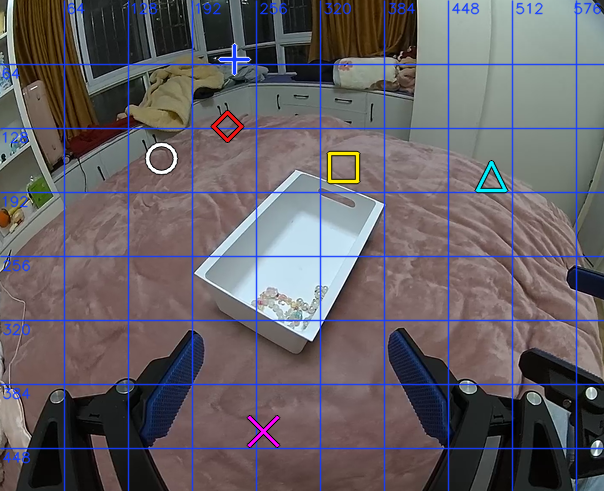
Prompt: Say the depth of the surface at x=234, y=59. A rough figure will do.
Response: roughly 2.39 metres

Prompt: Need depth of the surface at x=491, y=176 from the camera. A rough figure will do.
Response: roughly 0.70 metres

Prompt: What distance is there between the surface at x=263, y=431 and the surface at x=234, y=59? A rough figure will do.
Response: roughly 3.24 metres

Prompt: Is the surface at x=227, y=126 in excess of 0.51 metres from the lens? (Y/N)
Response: Y

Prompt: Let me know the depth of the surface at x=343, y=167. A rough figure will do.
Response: roughly 0.72 metres

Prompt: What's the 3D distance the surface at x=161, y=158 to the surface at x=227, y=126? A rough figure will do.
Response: roughly 0.33 metres

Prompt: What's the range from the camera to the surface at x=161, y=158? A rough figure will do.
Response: roughly 0.94 metres

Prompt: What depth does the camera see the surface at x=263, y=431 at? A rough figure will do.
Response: roughly 0.29 metres

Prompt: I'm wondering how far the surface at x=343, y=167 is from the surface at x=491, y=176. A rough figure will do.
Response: roughly 0.52 metres

